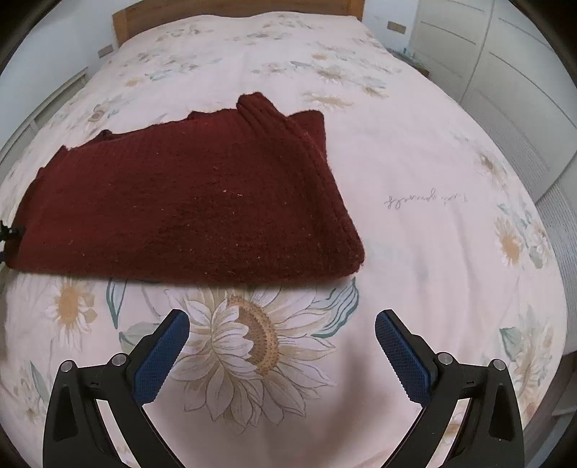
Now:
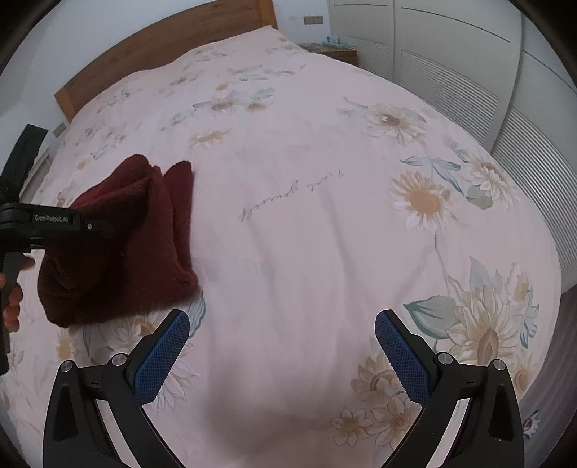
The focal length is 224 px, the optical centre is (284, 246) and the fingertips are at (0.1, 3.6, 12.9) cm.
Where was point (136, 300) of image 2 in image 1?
[251, 267]
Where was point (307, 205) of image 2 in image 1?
[443, 217]
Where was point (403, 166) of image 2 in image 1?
[499, 211]
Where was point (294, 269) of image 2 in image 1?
[441, 276]
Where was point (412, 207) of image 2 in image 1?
[504, 249]
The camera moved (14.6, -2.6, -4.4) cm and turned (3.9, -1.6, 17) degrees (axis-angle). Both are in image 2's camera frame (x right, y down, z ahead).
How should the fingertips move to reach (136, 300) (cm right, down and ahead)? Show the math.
In image 1: (251, 267)
Lens distortion: too large to triangulate
Depth by eye ≈ 20.5 cm
Right of the camera ≈ -16.7 cm
Down from the camera ≈ 6.0 cm
From the fingertips = (right, down, depth) - fingertips = (-16.7, 6.0, 20.5) - (0.1, 3.6, 12.9) = (-16.8, 2.4, 7.6) cm
Would closing now pinch that exact spot? no
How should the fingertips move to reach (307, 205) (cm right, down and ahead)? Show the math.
In image 1: (443, 217)
Lens distortion: too large to triangulate
Depth by eye ≈ 24.5 cm
Right of the camera = (x - centre x) * depth / focal length = (307 - 284) * 24.5 / 224 = 2.5 cm
Down from the camera = (y - centre y) * depth / focal length = (205 - 246) * 24.5 / 224 = -4.5 cm
From the fingertips = (right, down, depth) - fingertips = (2.5, -4.5, 24.5) - (0.1, 3.6, 12.9) = (2.4, -8.1, 11.6) cm
Would closing now pinch that exact spot? no
